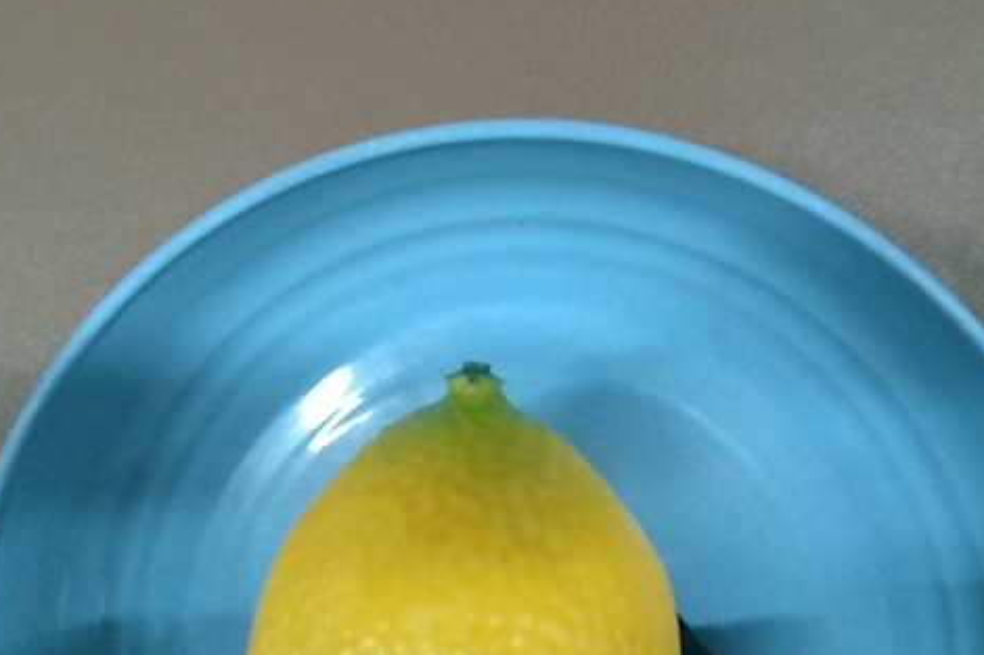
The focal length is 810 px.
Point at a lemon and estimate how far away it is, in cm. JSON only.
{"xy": [461, 616], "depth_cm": 9.3}
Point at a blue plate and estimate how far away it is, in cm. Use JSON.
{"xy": [876, 436], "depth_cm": 13.9}
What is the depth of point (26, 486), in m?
0.14
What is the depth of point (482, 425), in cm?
11.8
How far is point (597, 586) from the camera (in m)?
0.10
